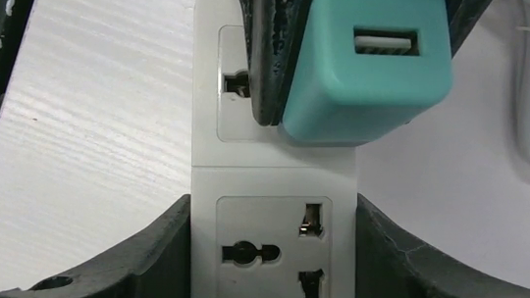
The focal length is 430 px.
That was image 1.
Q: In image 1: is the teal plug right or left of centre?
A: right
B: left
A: A: right
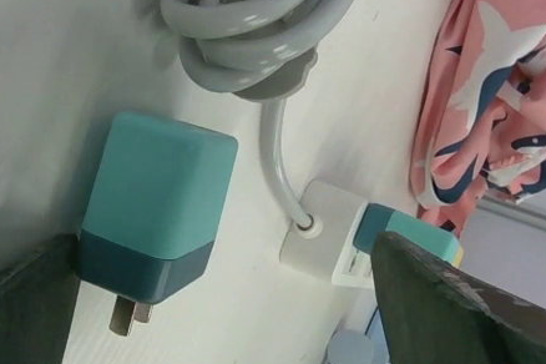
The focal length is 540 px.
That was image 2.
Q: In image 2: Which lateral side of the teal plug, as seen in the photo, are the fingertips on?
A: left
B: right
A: B: right
